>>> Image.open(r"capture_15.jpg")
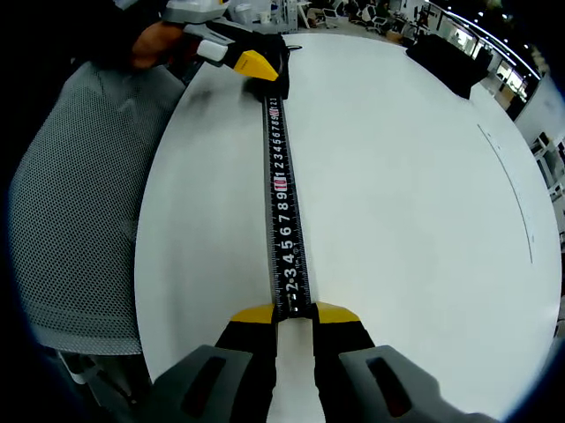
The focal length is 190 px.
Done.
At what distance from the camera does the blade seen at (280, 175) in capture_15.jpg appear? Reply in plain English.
The estimated depth of the blade seen at (280, 175) in capture_15.jpg from the camera is 0.150 m.
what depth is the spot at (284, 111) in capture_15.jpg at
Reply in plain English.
The distance from the camera to the spot at (284, 111) in capture_15.jpg is 0.200 m.
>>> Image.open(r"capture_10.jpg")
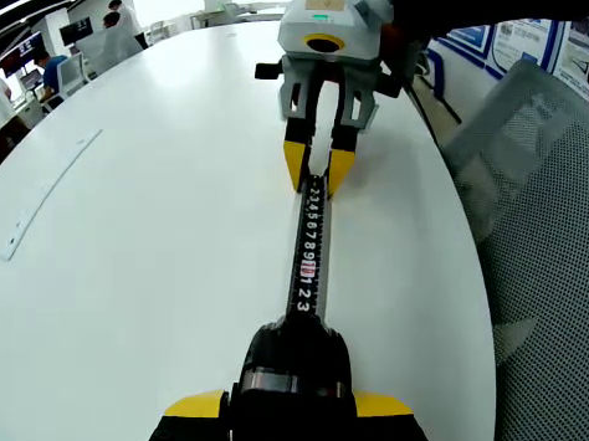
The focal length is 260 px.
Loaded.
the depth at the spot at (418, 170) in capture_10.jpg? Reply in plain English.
Relative to the camera, the spot at (418, 170) in capture_10.jpg sits at a depth of 0.289 m.
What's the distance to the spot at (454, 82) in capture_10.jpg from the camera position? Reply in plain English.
From the lens, the spot at (454, 82) in capture_10.jpg is about 1.940 m away.
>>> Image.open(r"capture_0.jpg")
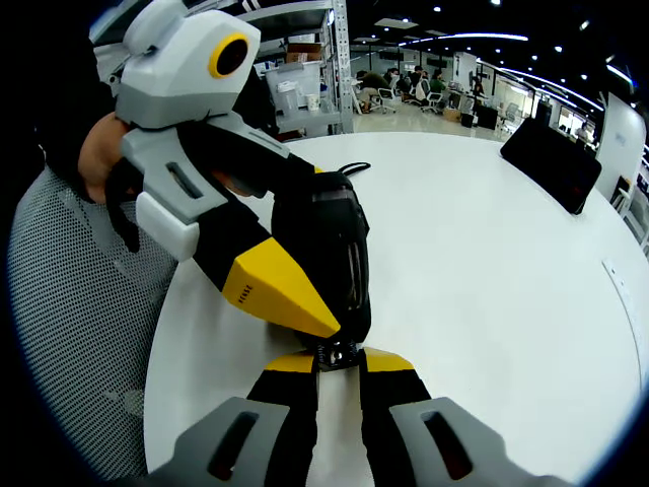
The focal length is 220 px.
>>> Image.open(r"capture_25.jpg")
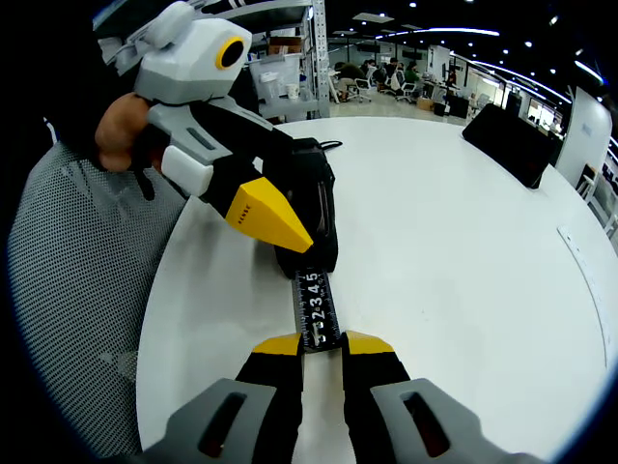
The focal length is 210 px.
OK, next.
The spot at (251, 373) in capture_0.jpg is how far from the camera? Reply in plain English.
The spot at (251, 373) in capture_0.jpg has a depth from the camera of 0.115 m.
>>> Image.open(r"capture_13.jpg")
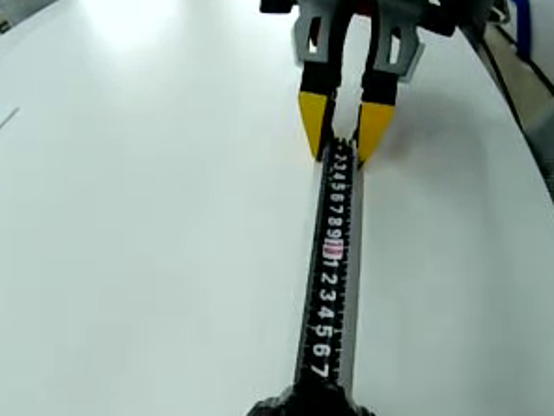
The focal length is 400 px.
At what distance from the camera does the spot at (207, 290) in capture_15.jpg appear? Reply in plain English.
Along the camera's viewing axis, the spot at (207, 290) in capture_15.jpg is 0.131 m out.
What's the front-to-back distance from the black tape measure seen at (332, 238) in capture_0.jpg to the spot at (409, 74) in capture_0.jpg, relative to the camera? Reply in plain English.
The additional distance from the camera to the spot at (409, 74) in capture_0.jpg, beyond the black tape measure seen at (332, 238) in capture_0.jpg, is 3.500 m.
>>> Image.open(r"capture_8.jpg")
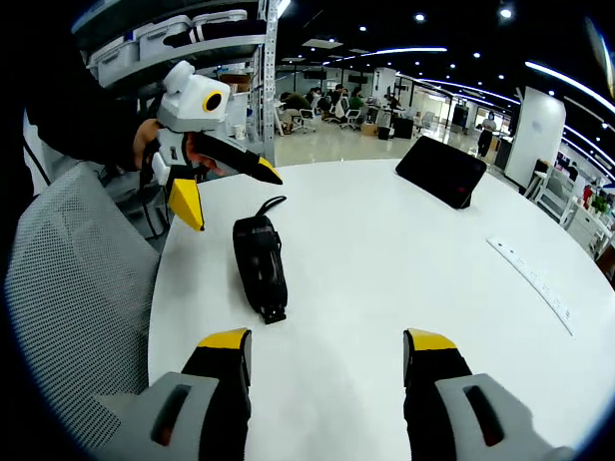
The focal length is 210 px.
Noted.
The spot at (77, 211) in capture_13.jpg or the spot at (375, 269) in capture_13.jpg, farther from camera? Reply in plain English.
Of the spot at (77, 211) in capture_13.jpg and the spot at (375, 269) in capture_13.jpg, the one farther from the camera is the spot at (77, 211) in capture_13.jpg.
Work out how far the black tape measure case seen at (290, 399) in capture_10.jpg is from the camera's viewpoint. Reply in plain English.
The black tape measure case seen at (290, 399) in capture_10.jpg lies at roughly 0.071 m from the camera.
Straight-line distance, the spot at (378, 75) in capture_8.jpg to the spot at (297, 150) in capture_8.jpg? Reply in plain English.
The distance from the spot at (378, 75) in capture_8.jpg to the spot at (297, 150) in capture_8.jpg is 4.032 m.
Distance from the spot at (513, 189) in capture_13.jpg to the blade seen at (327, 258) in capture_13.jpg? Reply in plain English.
Straight-line distance, the blade seen at (327, 258) in capture_13.jpg to the spot at (513, 189) in capture_13.jpg: 0.162 m.
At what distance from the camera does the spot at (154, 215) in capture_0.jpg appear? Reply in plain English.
The spot at (154, 215) in capture_0.jpg appears at a camera distance of 0.060 m.
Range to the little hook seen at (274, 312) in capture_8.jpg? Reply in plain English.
The little hook seen at (274, 312) in capture_8.jpg appears at a camera distance of 0.212 m.
